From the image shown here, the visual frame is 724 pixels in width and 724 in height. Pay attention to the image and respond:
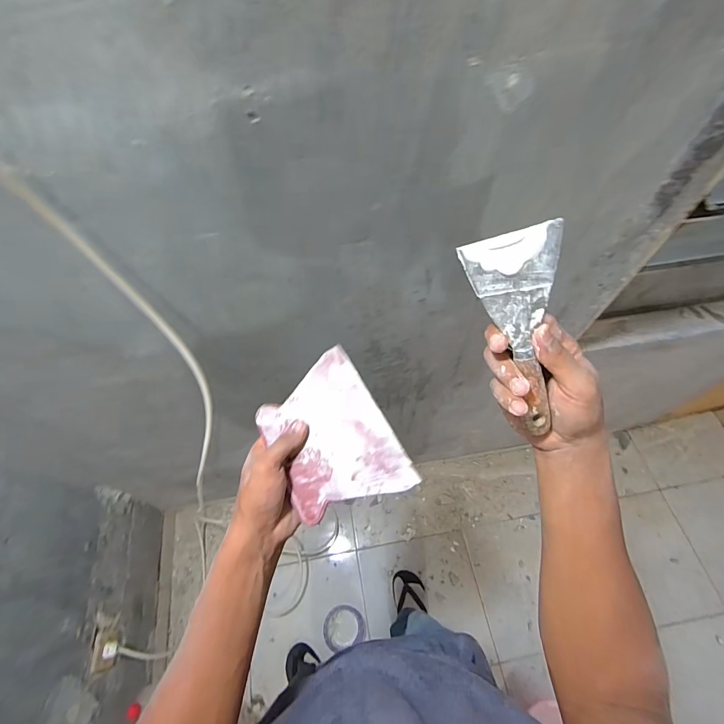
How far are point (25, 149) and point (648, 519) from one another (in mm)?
1908

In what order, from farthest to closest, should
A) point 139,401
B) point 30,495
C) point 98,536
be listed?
point 98,536 → point 30,495 → point 139,401

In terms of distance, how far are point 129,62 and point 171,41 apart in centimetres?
3.5

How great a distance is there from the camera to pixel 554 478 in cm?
33.2

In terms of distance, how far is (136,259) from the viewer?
1.296ft

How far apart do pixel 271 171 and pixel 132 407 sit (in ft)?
1.848

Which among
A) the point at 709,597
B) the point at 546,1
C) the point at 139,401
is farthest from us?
the point at 709,597

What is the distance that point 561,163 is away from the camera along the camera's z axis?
0.375 m

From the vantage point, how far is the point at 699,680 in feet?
3.856

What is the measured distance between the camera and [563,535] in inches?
12.80

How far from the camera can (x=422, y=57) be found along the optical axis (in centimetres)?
28.0

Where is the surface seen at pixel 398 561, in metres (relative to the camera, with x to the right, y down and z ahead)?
(0.133, 0.730, 1.321)

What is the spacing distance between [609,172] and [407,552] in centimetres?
131.2

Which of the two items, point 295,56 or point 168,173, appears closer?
point 295,56

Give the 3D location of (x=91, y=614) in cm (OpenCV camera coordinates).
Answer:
(-68.6, 64.2, 92.0)

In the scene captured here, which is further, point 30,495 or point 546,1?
point 30,495

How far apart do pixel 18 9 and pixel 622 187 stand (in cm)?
54.8

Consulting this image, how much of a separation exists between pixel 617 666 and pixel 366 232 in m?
0.461

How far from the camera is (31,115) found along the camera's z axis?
27.0 cm

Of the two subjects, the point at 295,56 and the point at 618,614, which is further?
the point at 618,614

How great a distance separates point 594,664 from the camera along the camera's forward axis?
0.990 feet

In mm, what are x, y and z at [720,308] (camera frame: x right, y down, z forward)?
(811, -121, 819)

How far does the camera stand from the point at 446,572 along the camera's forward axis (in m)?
1.300
